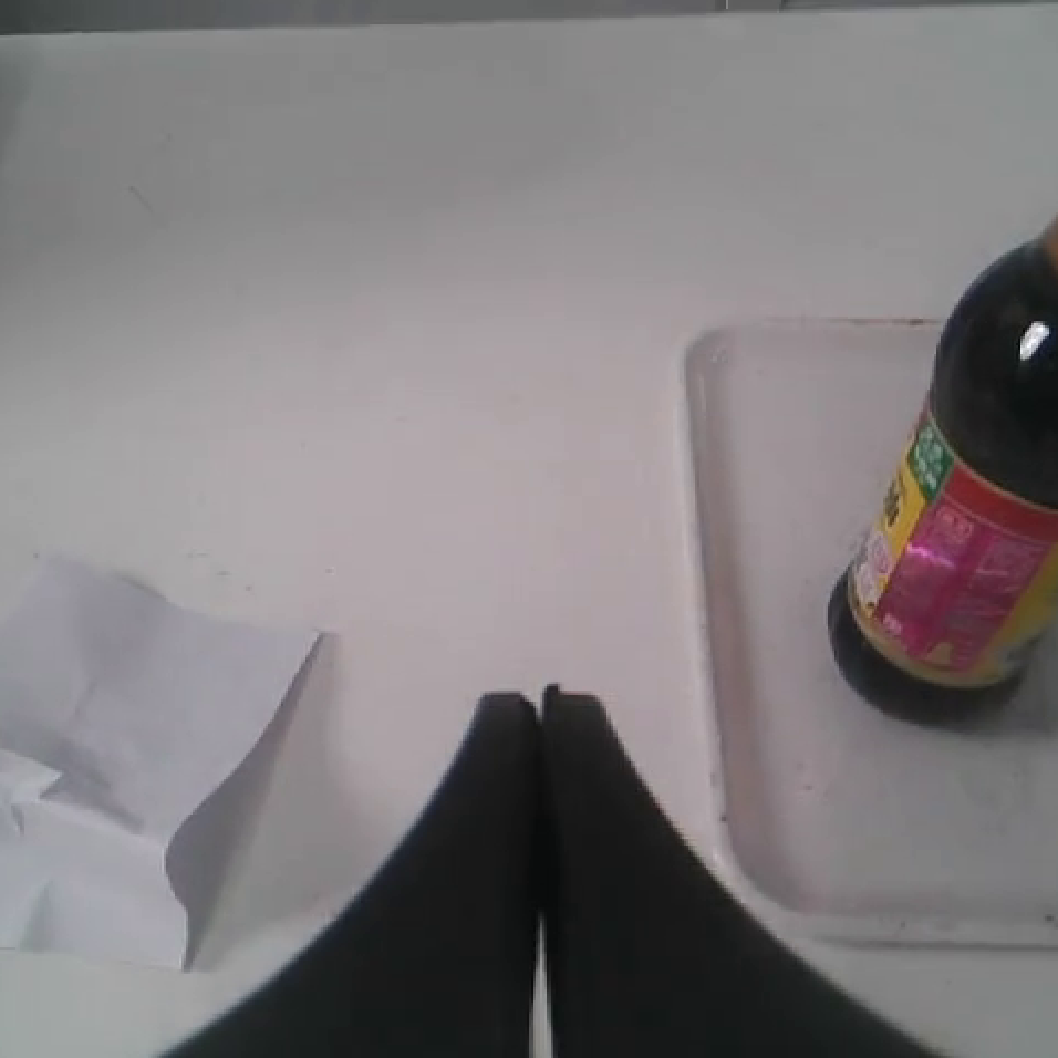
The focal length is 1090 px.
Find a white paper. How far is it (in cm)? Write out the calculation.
Pixel: (49, 773)
Edge pixels: (30, 948), (137, 587)
Size in the image = √((137 − 30)² + (948 − 587)²) = 377 px
True size ≈ 12.5 cm
Distance from the camera = focal length × true size / size in the image = 1090 × 12.5 / 377 = 36.1 cm
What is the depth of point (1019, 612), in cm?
31.1
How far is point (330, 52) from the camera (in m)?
0.622
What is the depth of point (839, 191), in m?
0.555
